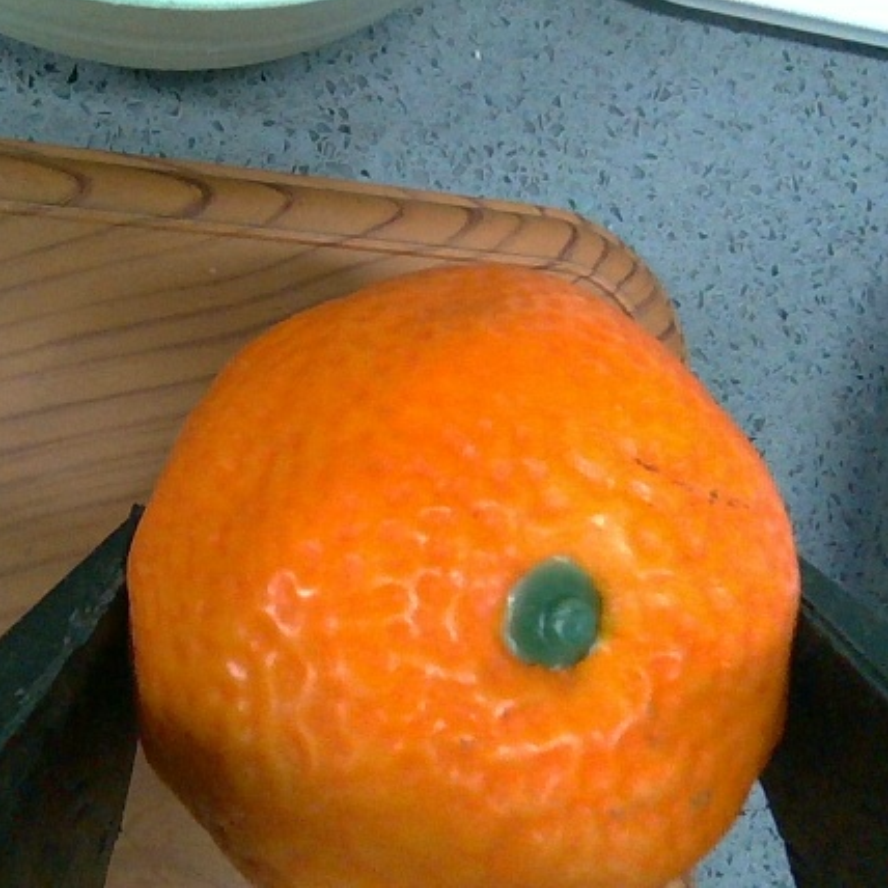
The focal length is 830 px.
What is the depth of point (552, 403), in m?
0.069
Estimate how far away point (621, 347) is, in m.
0.077
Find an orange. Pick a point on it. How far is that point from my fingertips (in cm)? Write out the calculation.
Where the fingertips would meet: at (442, 553), depth ≈ 10.2 cm
Orange: at (445, 432), depth ≈ 6.8 cm
Ahead = object depth - fingertip depth = 6.8 - 10.2 = -3.4 cm
Right of the fingertips ≈ -0.3 cm
Down from the fingertips ≈ -1.6 cm
Total distance = sqrt(ahead^2 + right^2 + down^2) = sqrt((-3.4)^2 + (-0.3)^2 + (-1.6)^2) = 3.8 cm
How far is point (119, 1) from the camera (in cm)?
9.1
